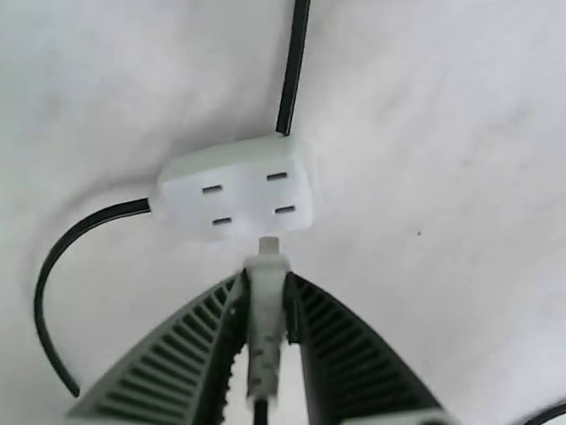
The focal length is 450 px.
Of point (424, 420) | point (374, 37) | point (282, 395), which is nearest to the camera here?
point (424, 420)

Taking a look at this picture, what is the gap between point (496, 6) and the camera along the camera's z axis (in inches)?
5.94

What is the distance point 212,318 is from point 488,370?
0.553ft

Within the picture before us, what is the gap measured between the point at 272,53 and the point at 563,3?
0.330 feet

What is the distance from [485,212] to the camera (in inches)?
7.21

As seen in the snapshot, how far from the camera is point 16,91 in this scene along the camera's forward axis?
0.17 m

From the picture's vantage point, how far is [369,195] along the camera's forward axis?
0.18m

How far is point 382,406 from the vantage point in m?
0.08

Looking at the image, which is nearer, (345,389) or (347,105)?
(345,389)

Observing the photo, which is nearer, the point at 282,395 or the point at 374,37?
the point at 374,37

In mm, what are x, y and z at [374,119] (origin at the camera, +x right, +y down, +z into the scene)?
(35, -35, 168)

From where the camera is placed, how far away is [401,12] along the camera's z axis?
0.499ft

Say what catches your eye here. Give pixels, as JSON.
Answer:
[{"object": "outlet block", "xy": [237, 196]}]

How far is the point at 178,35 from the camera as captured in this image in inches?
6.17

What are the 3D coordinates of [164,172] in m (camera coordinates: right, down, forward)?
(-0.045, -0.015, 0.171)

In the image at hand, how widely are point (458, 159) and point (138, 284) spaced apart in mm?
146

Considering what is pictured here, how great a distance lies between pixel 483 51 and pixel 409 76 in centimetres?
2.6

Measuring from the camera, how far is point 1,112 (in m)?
0.17
